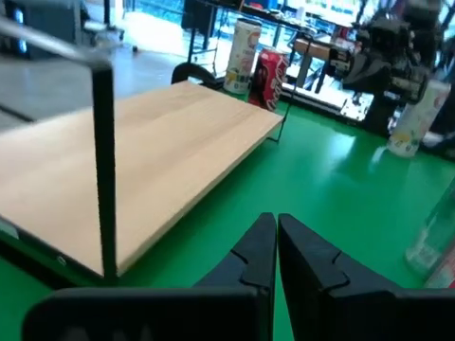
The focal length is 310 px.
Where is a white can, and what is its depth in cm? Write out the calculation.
Position in the image: (420, 113)
Edges: (397, 153), (438, 82)
Apparent span = √((438 − 397)² + (153 − 82)²) = 82 px
Real span ≈ 15.2 cm
Distance = focal length × real span ÷ apparent span = 310 × 15.2 ÷ 82 = 57.5 cm
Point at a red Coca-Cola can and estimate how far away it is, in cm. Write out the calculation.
Position in the image: (273, 61)
Edges: (253, 75), (282, 82)
Apparent span = √((282 − 253)² + (82 − 75)²) = 30 px
Real span ≈ 6.4 cm
Distance = focal length × real span ÷ apparent span = 310 × 6.4 ÷ 30 = 66.1 cm
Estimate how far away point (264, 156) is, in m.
0.502
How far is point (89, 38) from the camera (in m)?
3.379
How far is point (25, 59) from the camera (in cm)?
262.1
